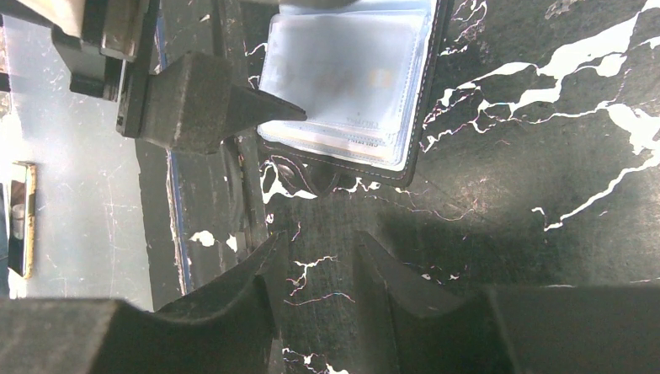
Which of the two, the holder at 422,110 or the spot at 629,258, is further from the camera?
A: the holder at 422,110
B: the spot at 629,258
A
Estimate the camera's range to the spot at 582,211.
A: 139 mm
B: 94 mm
A
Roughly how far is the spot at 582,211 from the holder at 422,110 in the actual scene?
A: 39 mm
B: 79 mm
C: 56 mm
B
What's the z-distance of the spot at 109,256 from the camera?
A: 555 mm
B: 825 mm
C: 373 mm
C
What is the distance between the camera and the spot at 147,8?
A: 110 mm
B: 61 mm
A
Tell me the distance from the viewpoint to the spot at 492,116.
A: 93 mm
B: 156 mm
B
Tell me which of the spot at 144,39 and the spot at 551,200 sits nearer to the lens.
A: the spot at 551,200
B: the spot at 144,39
B
